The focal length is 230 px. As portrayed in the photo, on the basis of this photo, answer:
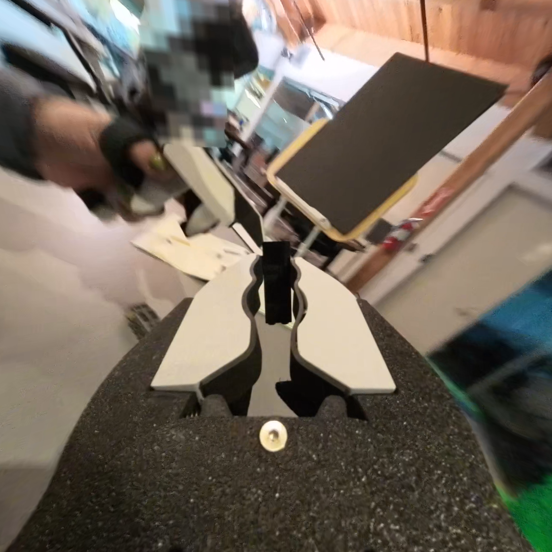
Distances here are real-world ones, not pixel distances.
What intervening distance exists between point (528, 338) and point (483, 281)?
77.5 centimetres

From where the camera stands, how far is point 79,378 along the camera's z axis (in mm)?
170

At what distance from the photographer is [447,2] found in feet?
8.052

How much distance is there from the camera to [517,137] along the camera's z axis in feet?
6.393

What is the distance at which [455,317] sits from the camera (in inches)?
123.45

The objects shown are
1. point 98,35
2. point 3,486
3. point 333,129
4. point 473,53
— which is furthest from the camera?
point 98,35

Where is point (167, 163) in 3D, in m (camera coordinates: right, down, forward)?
(-0.061, -0.064, 0.131)

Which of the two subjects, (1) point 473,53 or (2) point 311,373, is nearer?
(2) point 311,373

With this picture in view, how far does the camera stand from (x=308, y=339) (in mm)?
77

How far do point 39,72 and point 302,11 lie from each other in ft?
20.839

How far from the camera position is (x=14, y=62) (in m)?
0.468

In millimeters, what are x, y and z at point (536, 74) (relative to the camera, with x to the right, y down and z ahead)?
(2747, -2125, 2444)

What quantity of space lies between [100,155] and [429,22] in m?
4.924

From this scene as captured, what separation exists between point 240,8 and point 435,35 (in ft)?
16.090

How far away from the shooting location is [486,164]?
6.688 ft

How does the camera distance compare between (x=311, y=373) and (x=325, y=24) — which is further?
(x=325, y=24)

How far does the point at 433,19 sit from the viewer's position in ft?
9.907
